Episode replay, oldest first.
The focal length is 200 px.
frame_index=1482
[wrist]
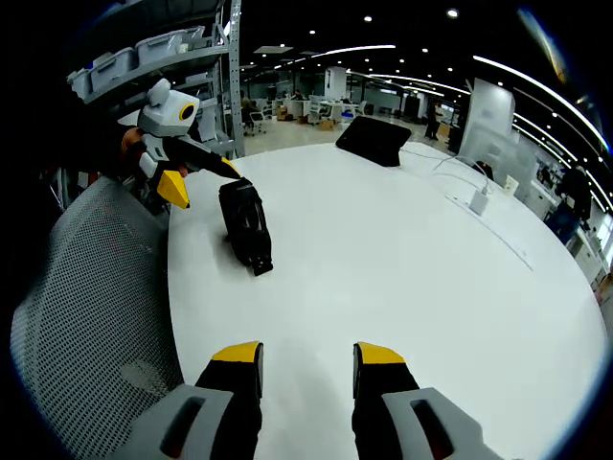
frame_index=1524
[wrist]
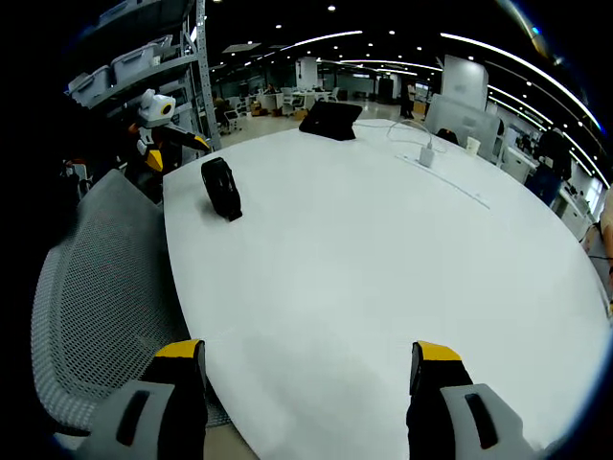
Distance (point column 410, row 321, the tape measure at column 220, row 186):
326 mm
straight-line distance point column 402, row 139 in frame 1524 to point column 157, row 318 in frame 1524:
812 mm
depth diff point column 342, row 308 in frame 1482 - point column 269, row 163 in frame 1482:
-281 mm
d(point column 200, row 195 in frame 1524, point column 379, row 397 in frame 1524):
433 mm
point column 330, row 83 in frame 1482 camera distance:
4355 mm
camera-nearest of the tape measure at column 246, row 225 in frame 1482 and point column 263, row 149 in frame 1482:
the tape measure at column 246, row 225 in frame 1482
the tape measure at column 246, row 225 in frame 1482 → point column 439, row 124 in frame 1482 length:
6085 mm
